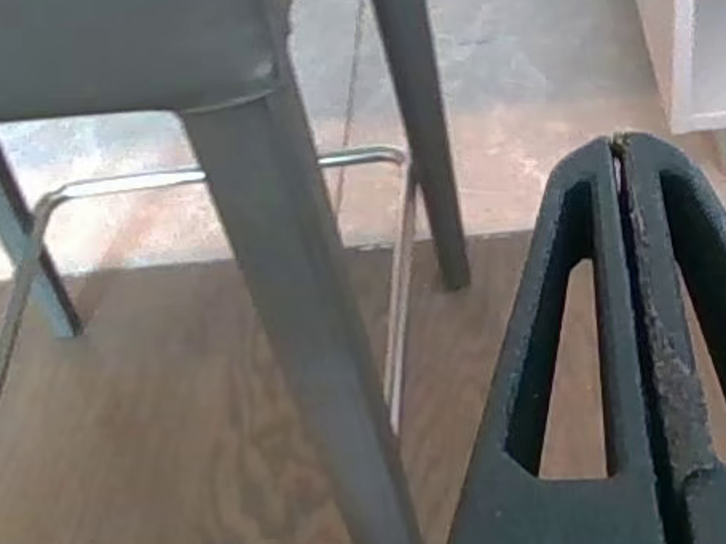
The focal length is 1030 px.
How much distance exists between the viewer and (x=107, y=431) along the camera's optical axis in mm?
977

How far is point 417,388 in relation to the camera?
0.936 metres

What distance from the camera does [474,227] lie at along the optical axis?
41.99 inches

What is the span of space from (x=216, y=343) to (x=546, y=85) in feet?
1.634

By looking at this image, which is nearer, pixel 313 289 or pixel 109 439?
pixel 313 289

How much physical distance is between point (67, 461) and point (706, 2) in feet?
2.591

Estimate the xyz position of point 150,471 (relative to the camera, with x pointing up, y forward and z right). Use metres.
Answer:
(-0.169, 0.936, -0.176)

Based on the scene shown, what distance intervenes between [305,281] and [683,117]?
0.634 meters

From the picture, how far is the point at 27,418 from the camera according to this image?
1006 mm

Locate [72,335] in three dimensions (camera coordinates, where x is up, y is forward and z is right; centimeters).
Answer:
(-6.0, 106.5, -27.5)

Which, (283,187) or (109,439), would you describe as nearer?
(283,187)

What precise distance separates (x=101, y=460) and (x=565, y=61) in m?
0.693

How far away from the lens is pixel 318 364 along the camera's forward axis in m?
0.469

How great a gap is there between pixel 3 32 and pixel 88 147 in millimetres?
962

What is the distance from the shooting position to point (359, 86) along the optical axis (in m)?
1.279

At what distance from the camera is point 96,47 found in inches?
14.18

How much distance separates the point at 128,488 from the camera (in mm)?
928

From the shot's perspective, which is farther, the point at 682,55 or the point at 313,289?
the point at 682,55

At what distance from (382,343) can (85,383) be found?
0.922ft

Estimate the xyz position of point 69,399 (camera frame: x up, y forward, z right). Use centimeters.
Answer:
(-11.5, 101.4, -26.4)

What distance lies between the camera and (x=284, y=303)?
446 millimetres
